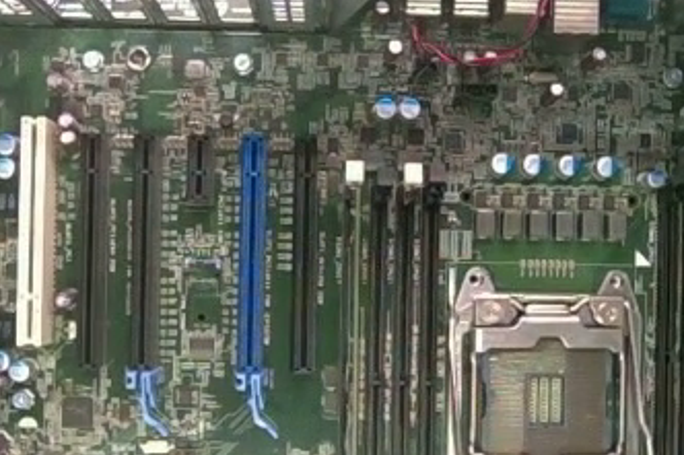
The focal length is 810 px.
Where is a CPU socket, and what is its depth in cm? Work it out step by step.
Location: (544, 369)
Edge pixels: (450, 399), (641, 399)
Size in the image = 641 - 450 = 191 px
True size ≈ 7.8 cm
Depth = focal length × true size / size in the image = 810 × 7.8 / 191 = 33.1 cm
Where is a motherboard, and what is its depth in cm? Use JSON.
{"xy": [297, 287], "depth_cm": 32.1}
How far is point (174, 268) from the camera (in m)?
0.32
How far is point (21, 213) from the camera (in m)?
0.31
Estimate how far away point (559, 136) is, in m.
0.33
